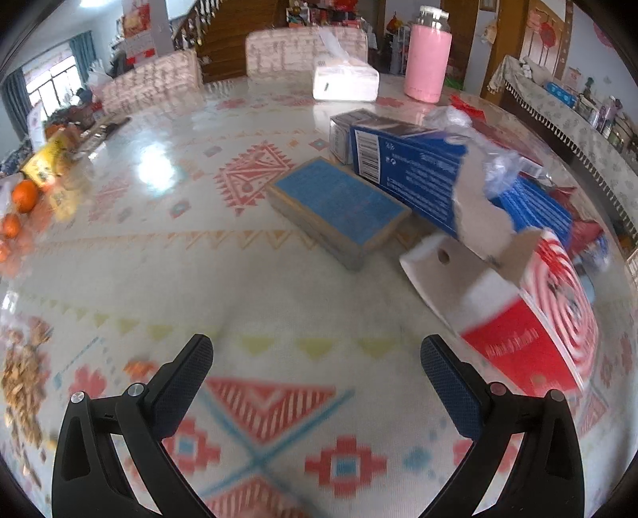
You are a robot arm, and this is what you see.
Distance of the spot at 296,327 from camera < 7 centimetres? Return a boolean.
false

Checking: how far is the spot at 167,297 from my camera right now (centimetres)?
13.4 centimetres

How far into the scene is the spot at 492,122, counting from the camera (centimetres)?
32.5 centimetres

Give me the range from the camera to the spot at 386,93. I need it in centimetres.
34.4 centimetres

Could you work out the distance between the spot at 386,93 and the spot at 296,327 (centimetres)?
42.4 centimetres

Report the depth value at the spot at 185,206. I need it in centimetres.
18.0 centimetres

